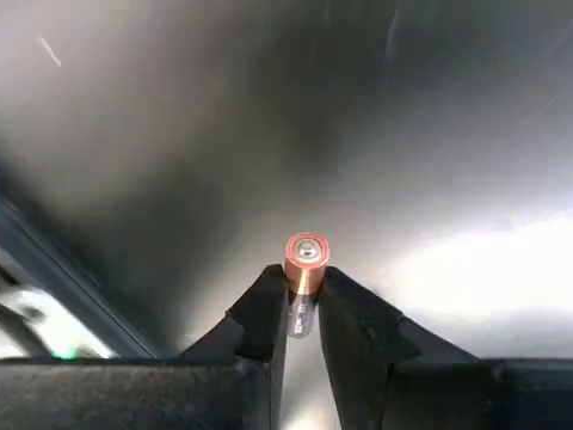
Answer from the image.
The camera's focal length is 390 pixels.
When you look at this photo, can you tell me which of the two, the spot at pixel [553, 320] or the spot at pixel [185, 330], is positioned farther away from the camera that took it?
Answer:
spot at pixel [185, 330]
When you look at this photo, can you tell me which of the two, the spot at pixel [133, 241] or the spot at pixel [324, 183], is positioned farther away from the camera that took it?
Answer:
spot at pixel [133, 241]
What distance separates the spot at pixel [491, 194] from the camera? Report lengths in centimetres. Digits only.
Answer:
12.6
